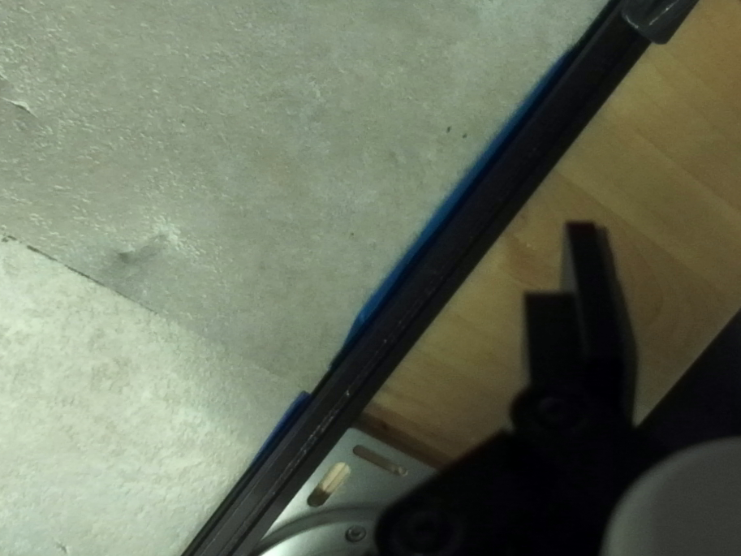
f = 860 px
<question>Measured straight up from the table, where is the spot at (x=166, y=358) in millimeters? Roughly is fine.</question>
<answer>~0 mm</answer>
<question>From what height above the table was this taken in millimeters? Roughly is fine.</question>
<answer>~353 mm</answer>
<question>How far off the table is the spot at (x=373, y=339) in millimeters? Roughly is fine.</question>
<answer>~15 mm</answer>
